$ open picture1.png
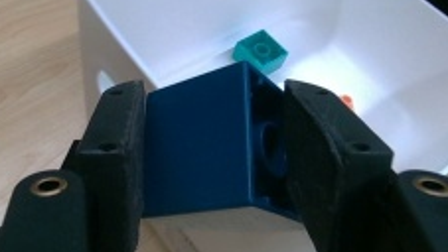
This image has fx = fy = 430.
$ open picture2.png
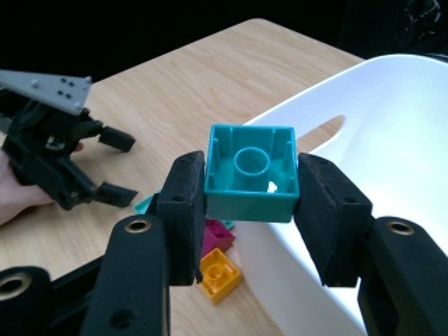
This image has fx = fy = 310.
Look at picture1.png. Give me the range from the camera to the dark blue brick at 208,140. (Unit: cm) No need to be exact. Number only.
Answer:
10
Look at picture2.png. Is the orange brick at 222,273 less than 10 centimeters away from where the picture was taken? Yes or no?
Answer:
no
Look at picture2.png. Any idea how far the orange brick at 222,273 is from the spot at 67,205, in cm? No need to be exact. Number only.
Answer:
16
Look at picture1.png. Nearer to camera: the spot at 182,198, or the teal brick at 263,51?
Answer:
spot at 182,198
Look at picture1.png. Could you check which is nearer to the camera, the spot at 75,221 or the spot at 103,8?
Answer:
spot at 75,221
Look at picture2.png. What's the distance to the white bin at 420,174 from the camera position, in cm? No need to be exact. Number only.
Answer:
26
